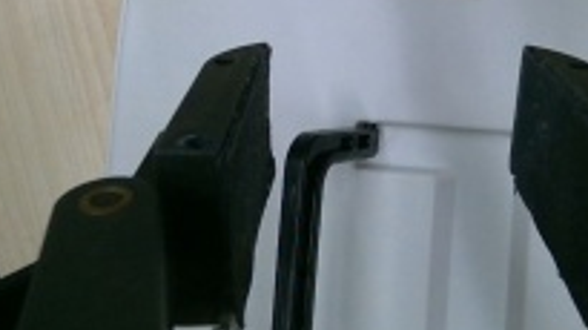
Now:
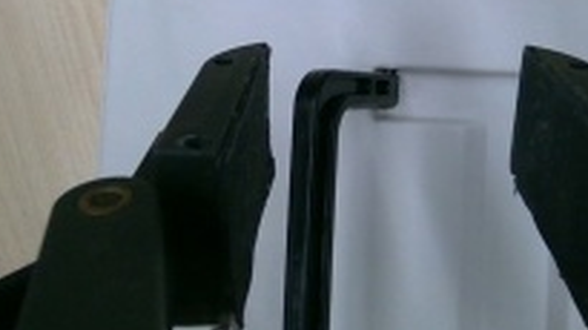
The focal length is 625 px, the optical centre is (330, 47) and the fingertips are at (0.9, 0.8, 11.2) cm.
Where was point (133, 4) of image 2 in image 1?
[140, 55]
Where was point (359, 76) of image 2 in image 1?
[343, 134]
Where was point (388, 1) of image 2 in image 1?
[372, 63]
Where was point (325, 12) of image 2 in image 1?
[313, 72]
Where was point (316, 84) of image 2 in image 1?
[305, 145]
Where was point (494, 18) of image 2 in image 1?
[468, 79]
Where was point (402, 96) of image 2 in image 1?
[382, 146]
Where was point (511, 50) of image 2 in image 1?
[482, 106]
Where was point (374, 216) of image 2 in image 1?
[352, 260]
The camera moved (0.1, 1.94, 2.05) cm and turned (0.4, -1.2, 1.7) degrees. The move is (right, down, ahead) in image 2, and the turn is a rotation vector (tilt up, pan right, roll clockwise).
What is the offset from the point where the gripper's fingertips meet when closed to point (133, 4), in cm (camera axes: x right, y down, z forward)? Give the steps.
Same point in image 1: (140, 55)
Lens distortion: small
Corrected for the turn = (140, 55) rotated by (-0.4, 1.2, -1.7) degrees = (155, 65)
Disparity in y = 65 - 4 = 61 px
Pixels from centre = 65 - 47 = 18 px
Depth = (focal length * move down - pixels from centre * move ahead) / disparity = (625 * 1.94 - 18 * 2.05) / 61 = (1212.5 - 36.9) / 61 = 1175.6 / 61 = 19.3 cm
Right of the camera = (x - centre x) * depth / focal length = (133 - 330) * 19.3 / 625 = -6.1 cm
Down from the camera = (y - centre y) * depth / focal length = (4 - 47) * 19.3 / 625 = -1.3 cm
From the fingertips = (right, down, depth) - fingertips = (-6.1, -1.3, 19.3) - (0.9, 0.8, 11.2) = (-7.0, -2.1, 8.1) cm
Between the fingers? no
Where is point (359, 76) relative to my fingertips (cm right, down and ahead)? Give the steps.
Same point in image 1: (343, 134)
Lens distortion: small
Corrected for the turn = (343, 134) rotated by (-0.4, 1.2, -1.7) degrees = (359, 138)
Disparity in y = 138 - 76 = 62 px
Pixels from centre = 138 - 47 = 91 px
Depth = (focal length * move down - pixels from centre * move ahead) / disparity = (625 * 1.94 - 91 * 2.05) / 62 = (1212.5 - 186.55) / 62 = 1025.95 / 62 = 16.5 cm
Right of the camera = (x - centre x) * depth / focal length = (359 - 330) * 16.5 / 625 = 0.8 cm
Down from the camera = (y - centre y) * depth / focal length = (76 - 47) * 16.5 / 625 = 0.8 cm
From the fingertips = (right, down, depth) - fingertips = (0.8, 0.8, 16.5) - (0.9, 0.8, 11.2) = (-0.1, 0.0, 5.3) cm
Between the fingers? no
